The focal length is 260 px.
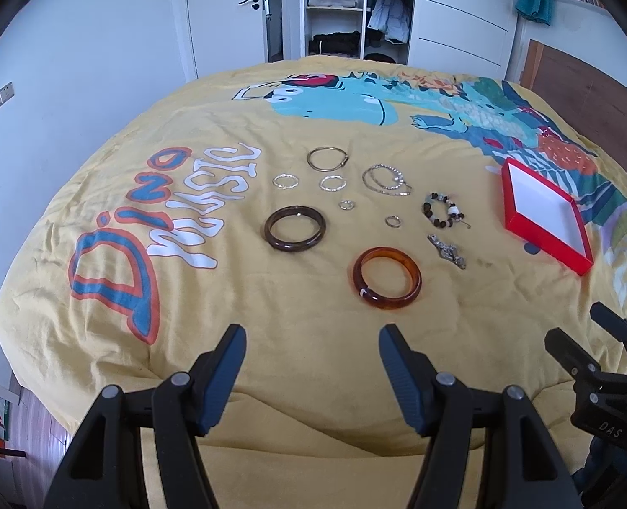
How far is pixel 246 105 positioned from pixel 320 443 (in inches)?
27.85

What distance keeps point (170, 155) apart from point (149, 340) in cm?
38.0

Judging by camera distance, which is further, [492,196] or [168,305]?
[492,196]

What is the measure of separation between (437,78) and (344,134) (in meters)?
0.886

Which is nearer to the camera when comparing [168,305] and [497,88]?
[168,305]

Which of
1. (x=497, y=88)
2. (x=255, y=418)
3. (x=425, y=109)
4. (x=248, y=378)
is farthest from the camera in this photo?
(x=497, y=88)

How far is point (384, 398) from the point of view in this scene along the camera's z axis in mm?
187

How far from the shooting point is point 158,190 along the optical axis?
1.169 feet

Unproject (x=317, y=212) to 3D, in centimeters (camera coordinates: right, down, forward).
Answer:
(0.5, -5.4, 32.6)

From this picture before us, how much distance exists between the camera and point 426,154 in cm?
43.4

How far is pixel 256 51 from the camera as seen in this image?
4.593 ft

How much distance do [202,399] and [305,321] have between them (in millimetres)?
173

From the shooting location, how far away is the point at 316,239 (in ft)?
0.967

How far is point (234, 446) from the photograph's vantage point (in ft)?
0.475

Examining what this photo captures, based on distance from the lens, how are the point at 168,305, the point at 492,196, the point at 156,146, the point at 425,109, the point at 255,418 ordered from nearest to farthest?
the point at 255,418 < the point at 168,305 < the point at 492,196 < the point at 156,146 < the point at 425,109

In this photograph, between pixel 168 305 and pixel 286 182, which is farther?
pixel 286 182

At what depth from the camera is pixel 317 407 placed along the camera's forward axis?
18.4cm

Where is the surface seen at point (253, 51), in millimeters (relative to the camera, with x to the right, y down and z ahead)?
(-438, -1484, 1411)

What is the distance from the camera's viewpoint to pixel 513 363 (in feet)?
0.647

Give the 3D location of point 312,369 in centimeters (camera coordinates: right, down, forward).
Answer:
(-0.1, 9.8, 20.4)

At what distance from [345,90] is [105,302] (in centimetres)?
77.6

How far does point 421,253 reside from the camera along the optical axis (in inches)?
11.48

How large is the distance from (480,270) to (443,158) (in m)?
0.262
